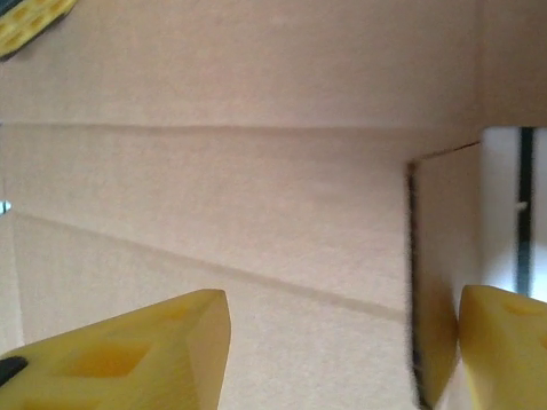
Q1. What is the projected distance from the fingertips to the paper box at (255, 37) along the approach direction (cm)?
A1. 8.3 cm.

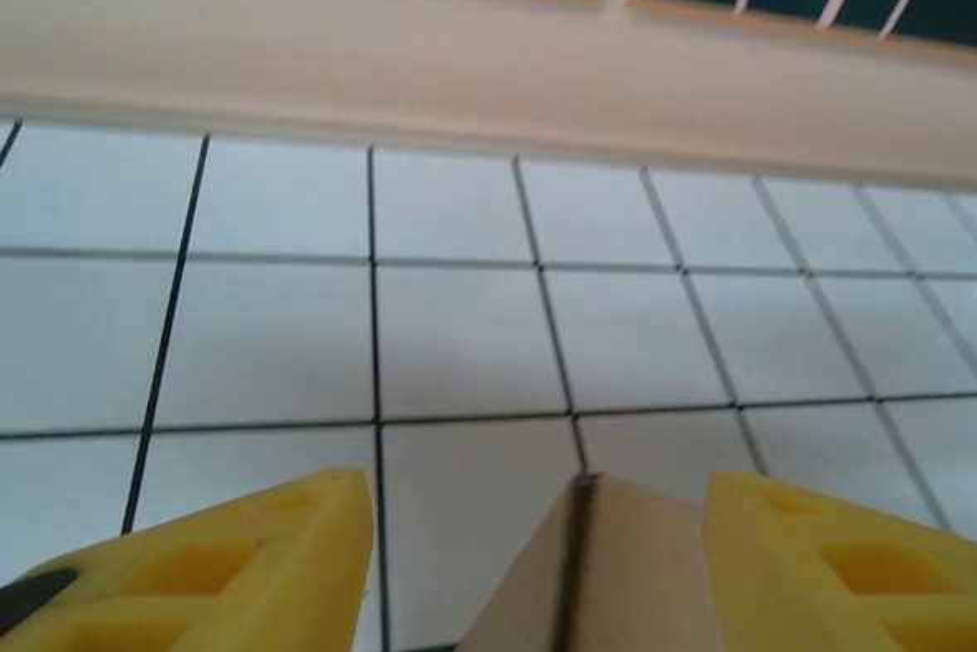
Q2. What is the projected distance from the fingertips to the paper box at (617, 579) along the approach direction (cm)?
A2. 2.9 cm.

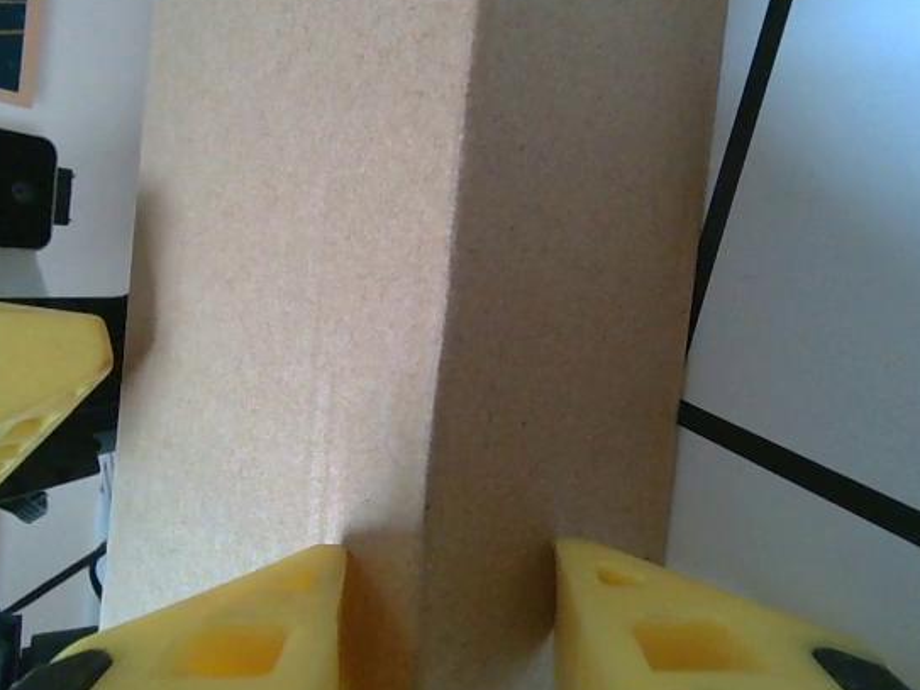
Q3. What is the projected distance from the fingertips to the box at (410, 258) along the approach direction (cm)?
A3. 1.1 cm.

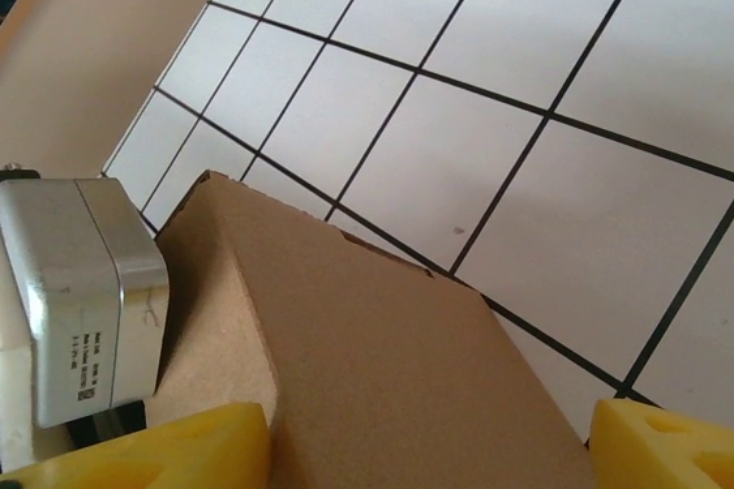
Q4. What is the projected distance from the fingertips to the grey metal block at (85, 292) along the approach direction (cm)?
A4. 1.9 cm.

